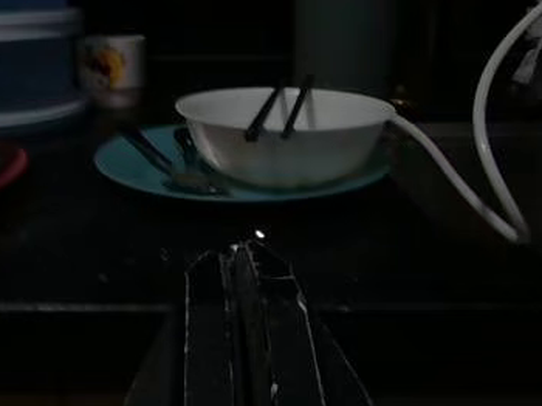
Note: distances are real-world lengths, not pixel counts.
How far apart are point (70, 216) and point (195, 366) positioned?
331 mm

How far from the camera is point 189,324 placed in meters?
0.084

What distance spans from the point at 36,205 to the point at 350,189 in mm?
206

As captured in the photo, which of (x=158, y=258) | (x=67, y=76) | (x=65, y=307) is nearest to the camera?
(x=65, y=307)

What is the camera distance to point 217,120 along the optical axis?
0.478 m

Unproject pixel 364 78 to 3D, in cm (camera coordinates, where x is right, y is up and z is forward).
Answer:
(10.1, 13.7, 69.5)

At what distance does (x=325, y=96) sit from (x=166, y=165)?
0.144m

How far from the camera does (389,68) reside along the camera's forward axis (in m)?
0.711

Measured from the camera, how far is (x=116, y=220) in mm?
385

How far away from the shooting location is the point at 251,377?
3.06 inches

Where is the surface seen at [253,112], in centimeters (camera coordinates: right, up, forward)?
(-1.4, 7.2, 49.7)

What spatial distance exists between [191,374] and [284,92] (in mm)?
448

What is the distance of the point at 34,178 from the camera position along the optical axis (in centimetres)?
45.5

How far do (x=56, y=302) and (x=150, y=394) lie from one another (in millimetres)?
225

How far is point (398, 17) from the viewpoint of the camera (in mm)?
690

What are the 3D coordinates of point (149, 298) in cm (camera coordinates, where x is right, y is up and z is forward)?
(-5.7, -4.5, 29.2)

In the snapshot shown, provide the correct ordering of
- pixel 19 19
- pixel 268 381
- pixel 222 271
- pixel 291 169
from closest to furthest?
pixel 268 381
pixel 222 271
pixel 291 169
pixel 19 19

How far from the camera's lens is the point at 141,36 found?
79.8 cm

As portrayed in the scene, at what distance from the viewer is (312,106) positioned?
1.660ft

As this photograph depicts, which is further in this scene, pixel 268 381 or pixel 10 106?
pixel 10 106

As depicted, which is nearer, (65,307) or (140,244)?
(65,307)

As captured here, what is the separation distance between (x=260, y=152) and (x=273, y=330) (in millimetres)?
324

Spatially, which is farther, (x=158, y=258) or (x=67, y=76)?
(x=67, y=76)
